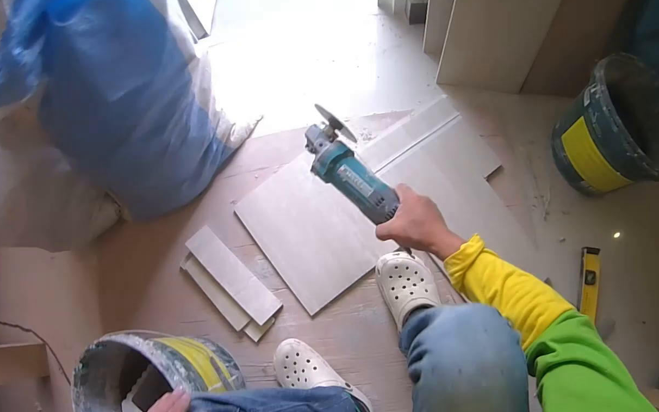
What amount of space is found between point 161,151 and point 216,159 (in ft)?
0.629

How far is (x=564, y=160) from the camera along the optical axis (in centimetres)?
73.4

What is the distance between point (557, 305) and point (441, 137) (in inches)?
22.78

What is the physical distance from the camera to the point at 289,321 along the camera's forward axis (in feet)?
2.448

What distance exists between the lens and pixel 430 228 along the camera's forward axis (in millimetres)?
480

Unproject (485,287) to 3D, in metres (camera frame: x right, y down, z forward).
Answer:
(0.199, 0.100, 0.389)

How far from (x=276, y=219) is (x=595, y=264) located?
836 millimetres

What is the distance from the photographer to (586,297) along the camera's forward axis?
2.162 ft

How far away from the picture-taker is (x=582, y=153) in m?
0.639

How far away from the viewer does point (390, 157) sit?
0.802 meters

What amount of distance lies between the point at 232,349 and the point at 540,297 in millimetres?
680

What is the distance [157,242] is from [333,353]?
0.553 m

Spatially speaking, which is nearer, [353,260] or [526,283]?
[526,283]

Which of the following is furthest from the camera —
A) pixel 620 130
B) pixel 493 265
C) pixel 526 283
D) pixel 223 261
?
pixel 223 261

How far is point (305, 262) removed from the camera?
77.0cm

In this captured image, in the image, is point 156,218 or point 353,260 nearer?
point 353,260

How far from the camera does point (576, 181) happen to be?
72.6 cm

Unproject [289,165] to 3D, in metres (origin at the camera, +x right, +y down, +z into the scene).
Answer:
(-0.101, -0.101, 0.842)

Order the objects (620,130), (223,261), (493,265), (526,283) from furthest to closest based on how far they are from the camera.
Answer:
(223,261)
(620,130)
(493,265)
(526,283)

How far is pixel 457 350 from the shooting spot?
261 mm

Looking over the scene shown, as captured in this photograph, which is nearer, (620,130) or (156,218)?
(620,130)

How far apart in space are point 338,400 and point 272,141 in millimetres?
636

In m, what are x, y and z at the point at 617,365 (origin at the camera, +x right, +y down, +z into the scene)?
(0.269, 0.138, 0.200)
